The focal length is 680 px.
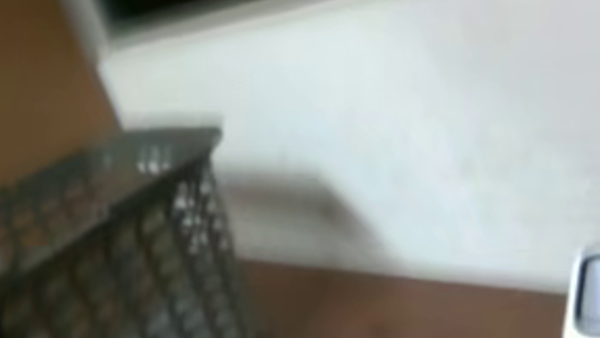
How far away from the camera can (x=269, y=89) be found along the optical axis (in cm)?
85.3

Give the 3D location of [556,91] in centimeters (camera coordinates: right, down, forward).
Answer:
(23.5, -7.1, 61.4)

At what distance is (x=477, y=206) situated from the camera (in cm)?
74.1

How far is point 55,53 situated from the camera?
1037 millimetres

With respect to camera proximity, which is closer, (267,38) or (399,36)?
(399,36)

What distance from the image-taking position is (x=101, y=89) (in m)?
1.091

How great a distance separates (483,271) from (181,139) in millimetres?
370

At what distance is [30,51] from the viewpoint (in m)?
1.010

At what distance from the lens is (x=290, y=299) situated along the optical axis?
35.89 inches

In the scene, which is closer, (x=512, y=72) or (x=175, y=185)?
(x=512, y=72)

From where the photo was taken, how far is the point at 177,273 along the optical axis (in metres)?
0.702

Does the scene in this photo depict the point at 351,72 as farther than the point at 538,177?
Yes

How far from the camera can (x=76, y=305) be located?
0.627 metres

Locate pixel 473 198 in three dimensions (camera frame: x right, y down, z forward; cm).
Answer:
(18.7, 3.0, 74.0)

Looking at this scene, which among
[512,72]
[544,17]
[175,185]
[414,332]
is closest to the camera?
[544,17]

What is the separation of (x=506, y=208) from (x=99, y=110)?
66.6 cm

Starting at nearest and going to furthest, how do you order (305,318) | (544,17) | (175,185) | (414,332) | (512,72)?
1. (544,17)
2. (512,72)
3. (175,185)
4. (414,332)
5. (305,318)

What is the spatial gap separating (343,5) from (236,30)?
6.96 inches

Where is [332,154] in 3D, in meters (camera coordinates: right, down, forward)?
(0.041, -0.020, 0.843)

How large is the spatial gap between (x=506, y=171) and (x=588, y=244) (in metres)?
0.105

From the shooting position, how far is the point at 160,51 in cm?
95.9

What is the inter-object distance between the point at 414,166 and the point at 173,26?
0.405 metres
